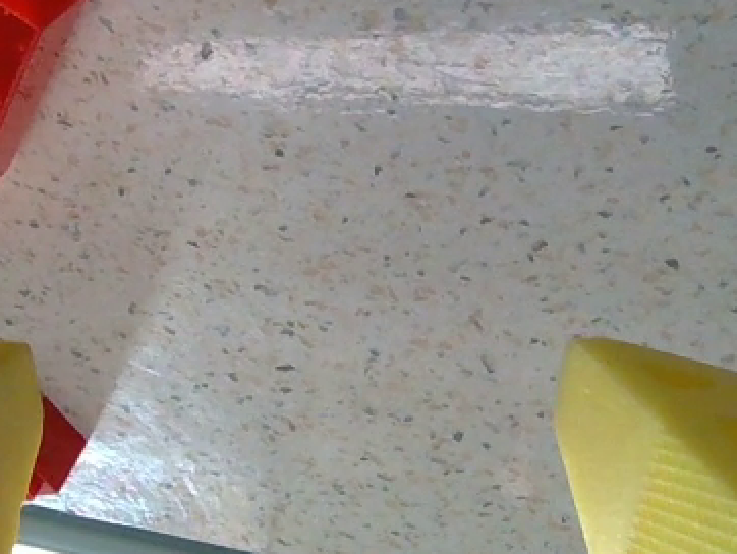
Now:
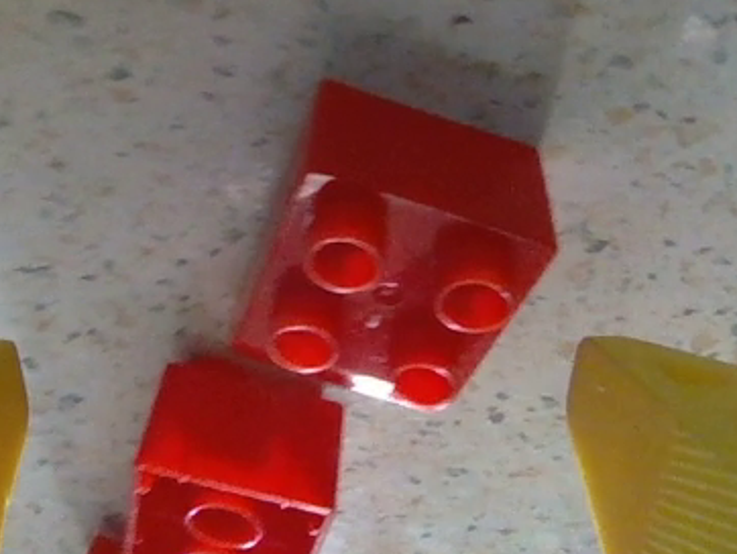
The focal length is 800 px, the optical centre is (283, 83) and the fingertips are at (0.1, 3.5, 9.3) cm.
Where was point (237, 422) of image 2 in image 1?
out of view
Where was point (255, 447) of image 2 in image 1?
out of view
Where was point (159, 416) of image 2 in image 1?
out of view
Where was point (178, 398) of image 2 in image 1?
out of view
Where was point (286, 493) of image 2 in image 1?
[11, 5]
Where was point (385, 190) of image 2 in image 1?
out of view
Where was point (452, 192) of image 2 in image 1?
out of view
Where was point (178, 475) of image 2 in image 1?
out of view
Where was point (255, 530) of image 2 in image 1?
out of view
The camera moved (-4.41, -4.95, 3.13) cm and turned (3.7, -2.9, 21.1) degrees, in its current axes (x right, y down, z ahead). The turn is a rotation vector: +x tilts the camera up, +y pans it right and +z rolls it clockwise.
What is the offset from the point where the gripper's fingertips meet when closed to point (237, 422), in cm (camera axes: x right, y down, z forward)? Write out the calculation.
Same point in image 1: out of view, so can't triangulate
Estimated depth ≈ 12.7 cm
Right of the camera = (x − centre x) × depth ÷ focal length = (237 − 283) × 12.7 ÷ 800 = -0.7 cm
Down from the camera = (y − centre y) × depth ÷ focal length = (422 − 83) × 12.7 ÷ 800 = 5.4 cm
Offset = (right, down, depth) − fingertips = (-0.7, 5.4, 12.7) − (0.1, 3.5, 9.3) = (-0.8, 1.9, 3.4) cm
Would closing now pinch that exact spot? no
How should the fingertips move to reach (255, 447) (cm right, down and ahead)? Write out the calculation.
Same point in image 1: out of view, so can't triangulate
Estimated depth ≈ 12.5 cm
Right of the camera = (x − centre x) × depth ÷ focal length = (255 − 283) × 12.5 ÷ 800 = -0.4 cm
Down from the camera = (y − centre y) × depth ÷ focal length = (447 − 83) × 12.5 ÷ 800 = 5.7 cm
Offset = (right, down, depth) − fingertips = (-0.4, 5.7, 12.5) − (0.1, 3.5, 9.3) = (-0.5, 2.2, 3.2) cm
Would closing now pinch that exact spot? no
